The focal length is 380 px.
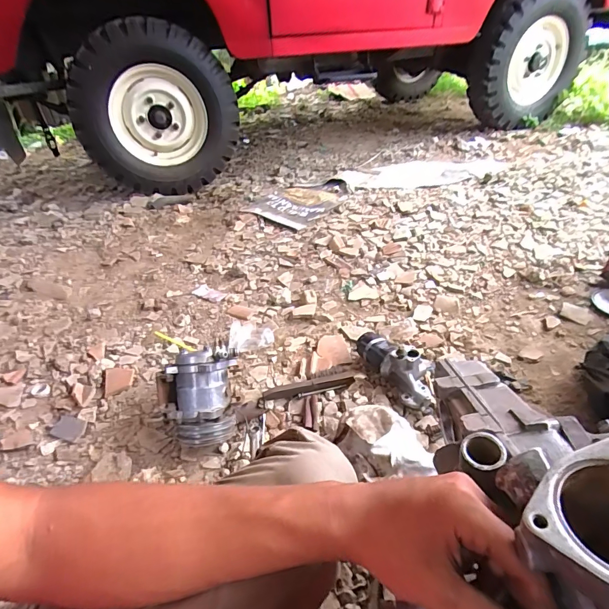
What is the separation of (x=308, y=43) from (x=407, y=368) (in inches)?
70.73

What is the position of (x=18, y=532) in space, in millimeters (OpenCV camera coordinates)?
(-194, 154, 259)

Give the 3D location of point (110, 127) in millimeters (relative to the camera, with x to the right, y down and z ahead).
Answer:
(-908, -830, 1786)

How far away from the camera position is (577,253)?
1.329 metres

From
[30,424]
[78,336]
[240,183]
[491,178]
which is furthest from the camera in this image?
[240,183]

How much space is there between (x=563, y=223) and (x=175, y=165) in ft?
5.992

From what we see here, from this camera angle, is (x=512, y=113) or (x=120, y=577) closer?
(x=120, y=577)

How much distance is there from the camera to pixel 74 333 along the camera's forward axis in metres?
1.192

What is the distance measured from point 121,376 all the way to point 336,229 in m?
0.998

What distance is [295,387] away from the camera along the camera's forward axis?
95.7 cm

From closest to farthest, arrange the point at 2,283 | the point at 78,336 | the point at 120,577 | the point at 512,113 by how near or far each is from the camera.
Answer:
the point at 120,577 → the point at 78,336 → the point at 2,283 → the point at 512,113

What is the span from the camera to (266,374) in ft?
3.372

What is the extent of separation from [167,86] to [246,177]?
577 millimetres

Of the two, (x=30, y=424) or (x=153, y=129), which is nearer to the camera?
(x=30, y=424)

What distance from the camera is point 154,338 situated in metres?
1.155

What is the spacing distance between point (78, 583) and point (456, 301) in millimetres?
1152

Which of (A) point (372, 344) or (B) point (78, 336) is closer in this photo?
(A) point (372, 344)

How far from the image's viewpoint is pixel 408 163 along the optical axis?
221.6cm

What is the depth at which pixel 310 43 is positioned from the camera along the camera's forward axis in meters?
1.933

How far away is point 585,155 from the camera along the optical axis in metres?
2.021

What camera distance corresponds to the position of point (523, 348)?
3.354ft

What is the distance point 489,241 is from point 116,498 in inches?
57.76

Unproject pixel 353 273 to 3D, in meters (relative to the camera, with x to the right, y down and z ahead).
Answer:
(0.175, -0.111, 1.363)
